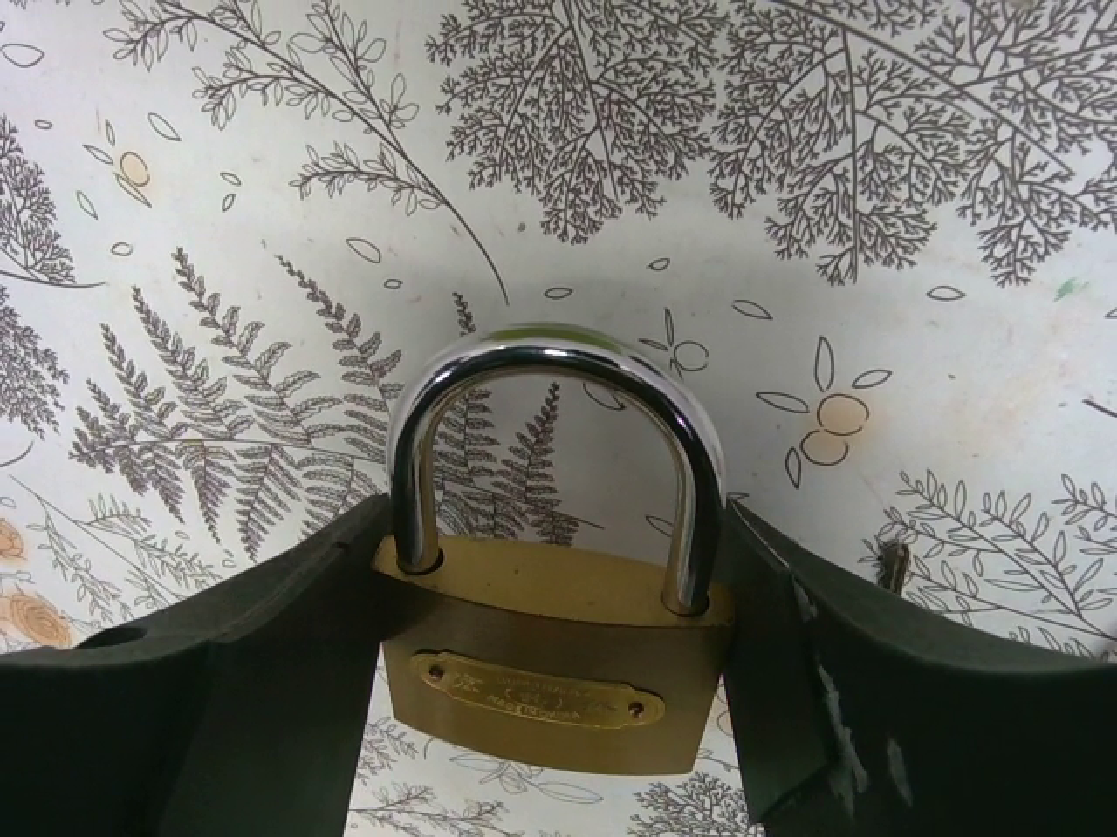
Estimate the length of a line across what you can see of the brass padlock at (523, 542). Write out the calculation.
Real span ≈ 5.6 cm
Edges: (393, 528), (712, 564)
Apparent span = √((712 − 393)² + (564 − 528)²) = 321 px
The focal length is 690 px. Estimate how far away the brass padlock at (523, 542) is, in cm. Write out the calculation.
Distance from the camera = focal length × real span ÷ apparent span = 690 × 5.6 ÷ 321 = 12.0 cm
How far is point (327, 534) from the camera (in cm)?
12.0
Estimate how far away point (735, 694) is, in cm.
12.5
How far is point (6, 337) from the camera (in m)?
0.191
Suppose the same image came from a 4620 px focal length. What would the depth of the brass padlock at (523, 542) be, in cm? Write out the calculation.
Distance from the camera = focal length × real span ÷ apparent span = 4620 × 5.6 ÷ 321 = 80.6 cm
